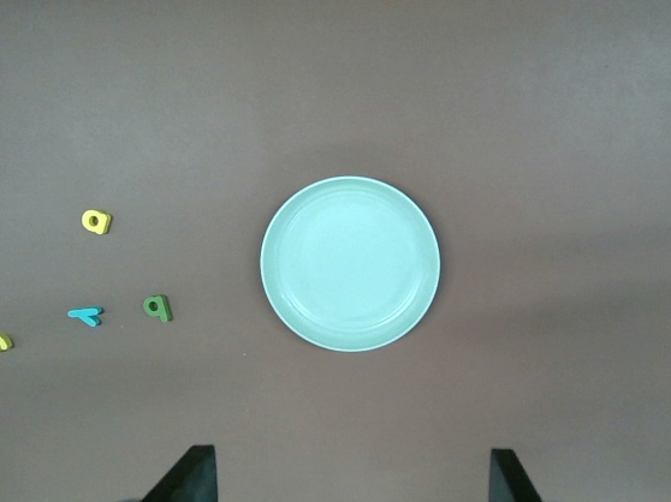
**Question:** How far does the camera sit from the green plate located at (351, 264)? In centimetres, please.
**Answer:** about 53.6 cm

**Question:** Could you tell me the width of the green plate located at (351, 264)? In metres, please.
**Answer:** about 0.200 m

